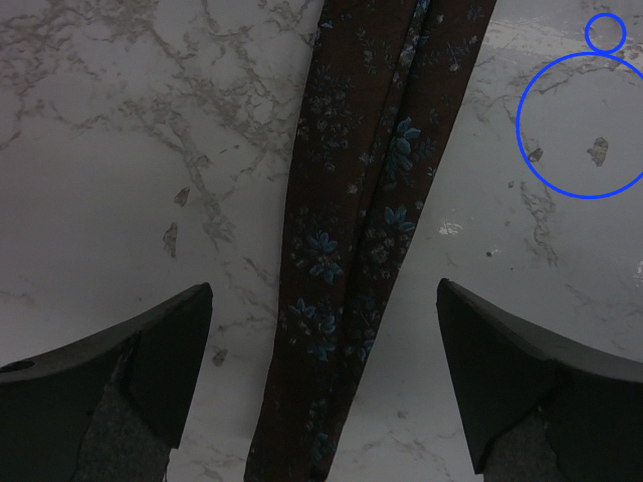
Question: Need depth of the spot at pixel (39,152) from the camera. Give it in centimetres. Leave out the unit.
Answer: 17.0

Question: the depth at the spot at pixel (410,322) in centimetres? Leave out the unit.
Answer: 18.2

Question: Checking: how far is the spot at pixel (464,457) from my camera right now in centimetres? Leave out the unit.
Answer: 20.0

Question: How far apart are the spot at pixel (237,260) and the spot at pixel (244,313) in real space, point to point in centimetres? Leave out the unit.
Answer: 2.6

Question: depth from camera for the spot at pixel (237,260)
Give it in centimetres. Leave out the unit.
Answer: 17.8

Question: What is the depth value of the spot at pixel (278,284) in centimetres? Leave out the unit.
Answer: 18.0

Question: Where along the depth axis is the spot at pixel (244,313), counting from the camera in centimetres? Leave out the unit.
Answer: 18.5

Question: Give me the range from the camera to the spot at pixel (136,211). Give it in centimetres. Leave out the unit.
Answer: 17.5

